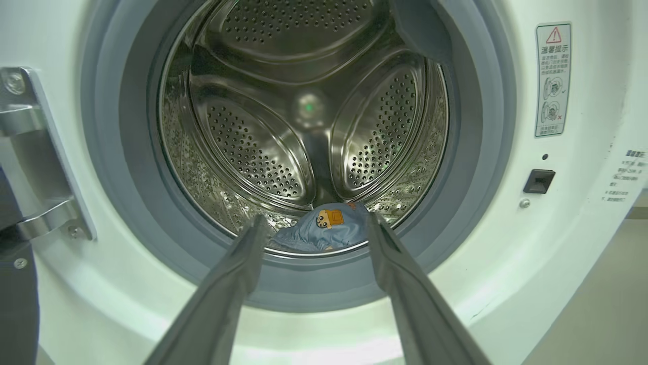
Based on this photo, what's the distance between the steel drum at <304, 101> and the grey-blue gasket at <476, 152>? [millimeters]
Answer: 354 mm
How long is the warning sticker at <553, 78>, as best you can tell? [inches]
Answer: 3.2 in
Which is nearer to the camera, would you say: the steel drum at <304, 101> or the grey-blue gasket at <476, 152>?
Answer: the grey-blue gasket
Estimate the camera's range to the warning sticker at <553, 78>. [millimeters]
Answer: 173 mm
